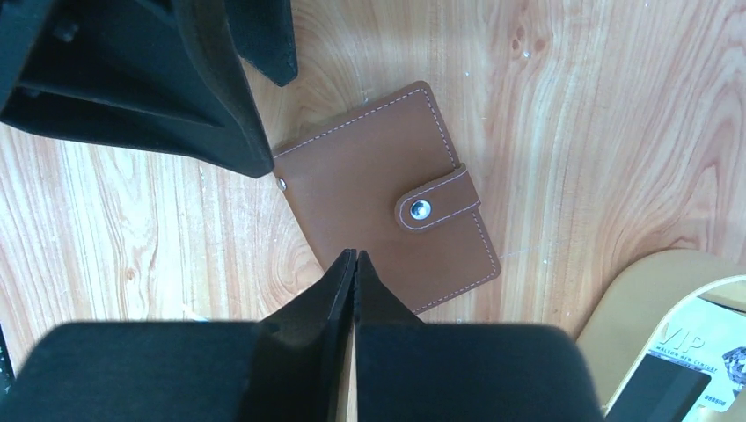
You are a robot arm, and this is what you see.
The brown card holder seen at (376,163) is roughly 3.2 in across.
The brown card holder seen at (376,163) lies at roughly 6.9 in from the camera.
